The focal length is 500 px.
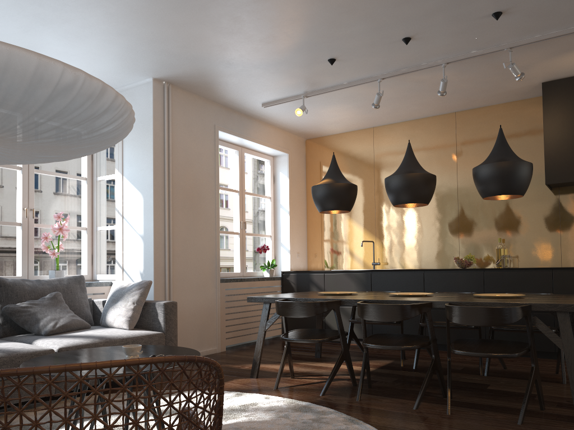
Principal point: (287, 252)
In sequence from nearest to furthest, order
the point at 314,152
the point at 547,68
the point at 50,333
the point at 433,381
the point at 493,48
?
the point at 50,333, the point at 433,381, the point at 493,48, the point at 547,68, the point at 314,152

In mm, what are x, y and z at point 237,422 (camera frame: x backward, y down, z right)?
(-2907, 999, -291)

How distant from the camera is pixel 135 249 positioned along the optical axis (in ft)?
16.1

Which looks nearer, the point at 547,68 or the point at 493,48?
the point at 493,48

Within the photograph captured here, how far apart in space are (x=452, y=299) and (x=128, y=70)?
11.6 ft

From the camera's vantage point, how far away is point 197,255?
17.2 ft

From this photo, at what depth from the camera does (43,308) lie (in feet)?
12.8

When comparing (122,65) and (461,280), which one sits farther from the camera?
(461,280)

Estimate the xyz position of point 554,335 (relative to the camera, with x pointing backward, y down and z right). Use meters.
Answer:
(-2.99, 0.50, 1.62)

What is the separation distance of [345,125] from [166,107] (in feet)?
8.34

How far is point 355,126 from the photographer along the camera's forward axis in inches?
259

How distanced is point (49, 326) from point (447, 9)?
12.4ft

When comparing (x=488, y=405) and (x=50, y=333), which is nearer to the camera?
(x=488, y=405)

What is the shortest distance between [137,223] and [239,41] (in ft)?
6.54

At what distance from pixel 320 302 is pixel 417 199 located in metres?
1.14

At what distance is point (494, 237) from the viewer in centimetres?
573

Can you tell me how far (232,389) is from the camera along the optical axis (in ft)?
12.3

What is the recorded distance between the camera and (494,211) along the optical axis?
18.8ft

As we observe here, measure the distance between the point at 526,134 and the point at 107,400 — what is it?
5.71m

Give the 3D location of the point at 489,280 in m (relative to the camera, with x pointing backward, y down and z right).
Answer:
(-5.10, 0.29, 2.08)

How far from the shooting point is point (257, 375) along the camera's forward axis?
13.6 ft

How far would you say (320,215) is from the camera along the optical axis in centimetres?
703

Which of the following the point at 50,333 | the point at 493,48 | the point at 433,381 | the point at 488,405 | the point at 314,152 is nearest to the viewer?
the point at 488,405
